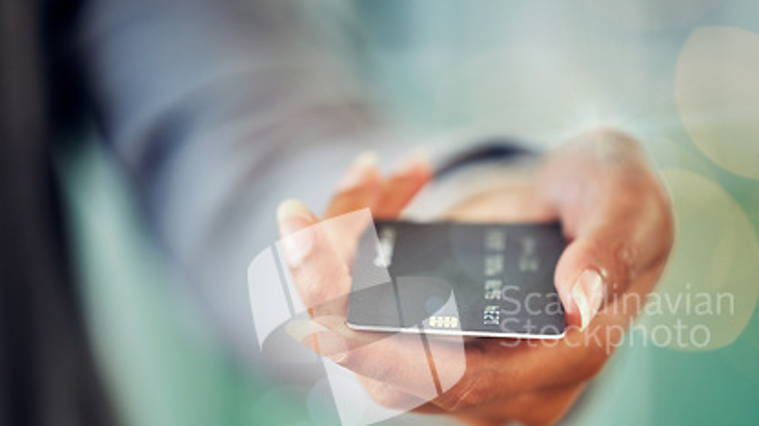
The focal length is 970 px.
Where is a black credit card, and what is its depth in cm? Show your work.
Position in the image: (457, 279)
Edge pixels: (352, 277), (552, 281)
Apparent size = √((552 - 352)² + (281 - 277)²) = 200 px
Physical size ≈ 5.2 cm
Distance = focal length · physical size / apparent size = 970 · 5.2 / 200 = 25.2 cm
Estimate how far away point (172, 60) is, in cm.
35.6
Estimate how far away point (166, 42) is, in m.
0.357
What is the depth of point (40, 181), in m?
0.362
